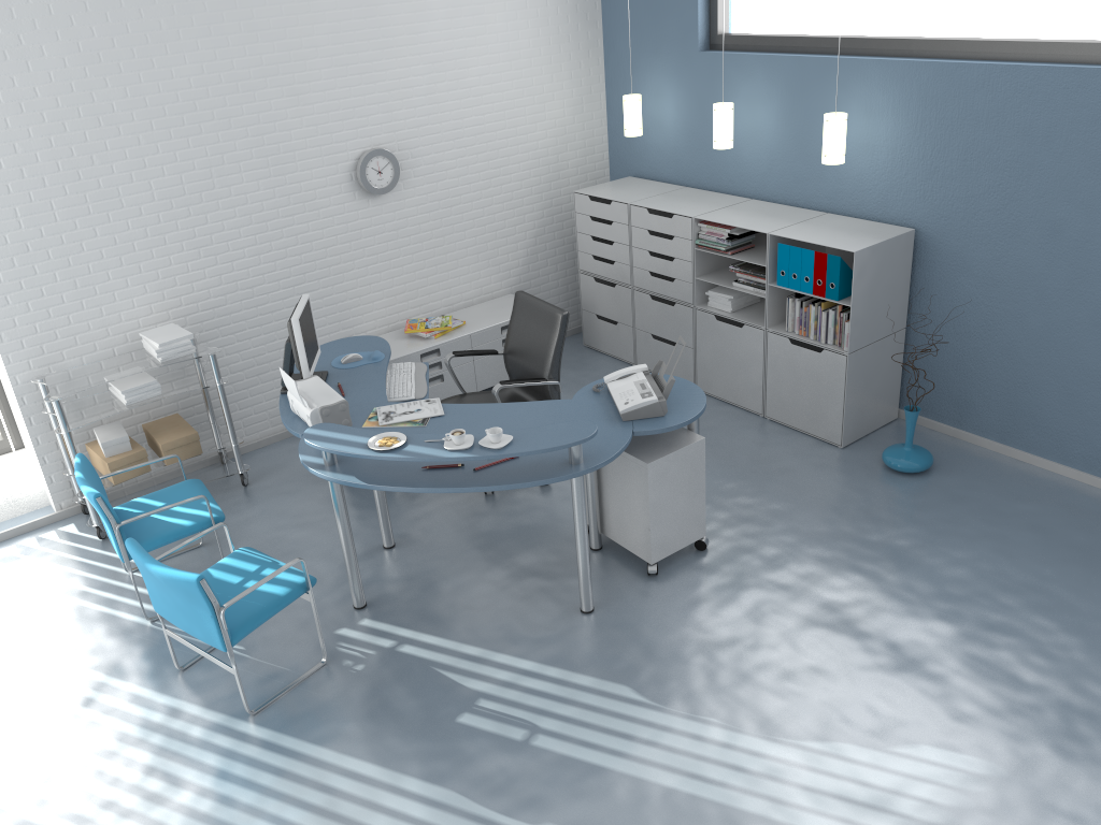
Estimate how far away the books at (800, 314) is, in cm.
542.1
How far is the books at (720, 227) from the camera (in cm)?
569.1
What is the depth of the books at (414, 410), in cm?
446.4
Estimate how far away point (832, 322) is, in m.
5.219
